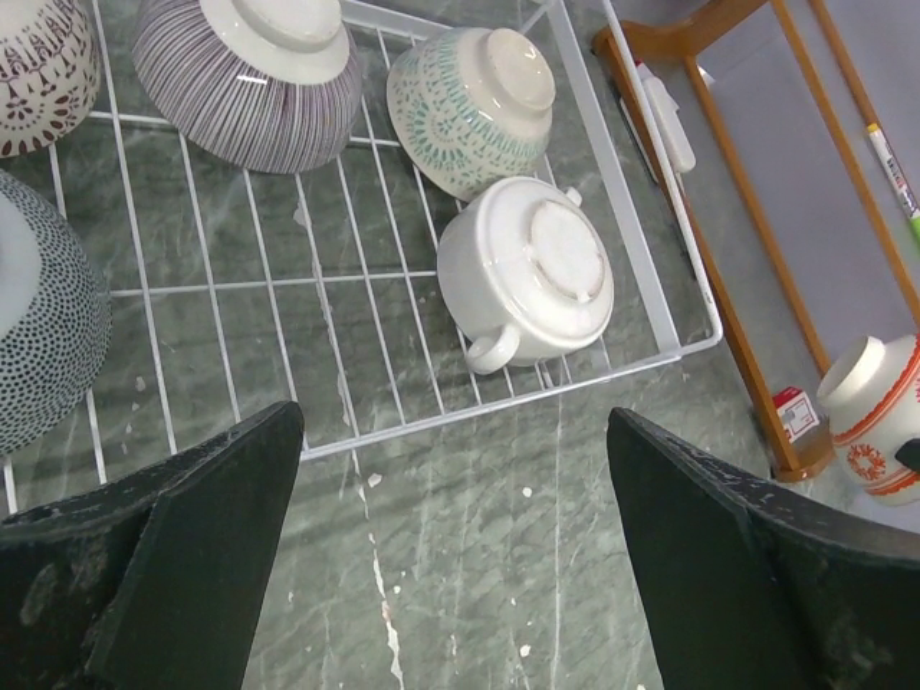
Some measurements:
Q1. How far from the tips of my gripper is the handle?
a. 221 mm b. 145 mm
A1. b

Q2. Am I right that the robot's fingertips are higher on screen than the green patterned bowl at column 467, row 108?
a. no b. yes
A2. a

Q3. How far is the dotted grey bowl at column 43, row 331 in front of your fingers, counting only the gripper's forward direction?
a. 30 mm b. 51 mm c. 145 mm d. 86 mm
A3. a

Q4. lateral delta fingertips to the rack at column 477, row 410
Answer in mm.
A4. 8 mm right.

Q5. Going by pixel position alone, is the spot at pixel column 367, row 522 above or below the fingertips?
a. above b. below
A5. b

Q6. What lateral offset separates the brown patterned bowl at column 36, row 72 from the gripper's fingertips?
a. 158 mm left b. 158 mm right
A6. a

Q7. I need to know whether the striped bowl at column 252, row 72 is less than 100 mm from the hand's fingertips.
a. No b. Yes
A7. a

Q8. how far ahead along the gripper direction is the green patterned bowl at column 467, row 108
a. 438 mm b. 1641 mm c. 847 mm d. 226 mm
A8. d

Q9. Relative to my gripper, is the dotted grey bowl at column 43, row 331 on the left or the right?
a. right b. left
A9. b

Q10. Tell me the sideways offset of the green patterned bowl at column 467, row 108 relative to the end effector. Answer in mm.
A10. 1 mm right.

